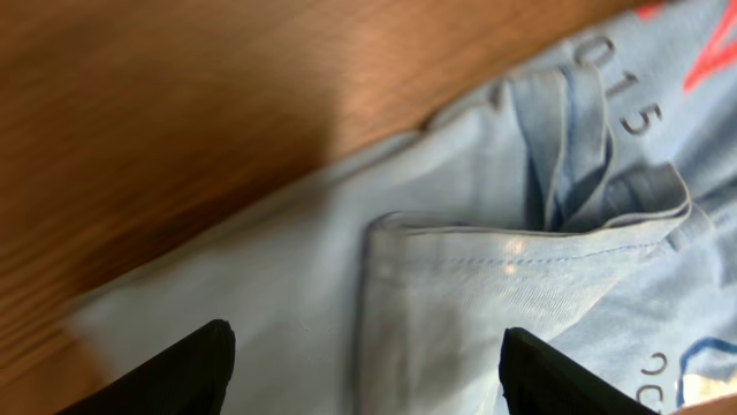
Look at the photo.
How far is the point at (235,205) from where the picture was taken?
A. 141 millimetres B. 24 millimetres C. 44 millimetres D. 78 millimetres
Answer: A
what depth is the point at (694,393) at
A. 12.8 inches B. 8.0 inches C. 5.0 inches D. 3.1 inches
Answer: B
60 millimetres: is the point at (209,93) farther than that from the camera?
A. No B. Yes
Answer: B
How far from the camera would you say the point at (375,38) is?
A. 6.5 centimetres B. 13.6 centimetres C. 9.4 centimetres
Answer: B
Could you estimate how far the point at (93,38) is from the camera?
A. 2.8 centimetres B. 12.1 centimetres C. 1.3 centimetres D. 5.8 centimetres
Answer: B
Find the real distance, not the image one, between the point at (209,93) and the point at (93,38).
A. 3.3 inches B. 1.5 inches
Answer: B
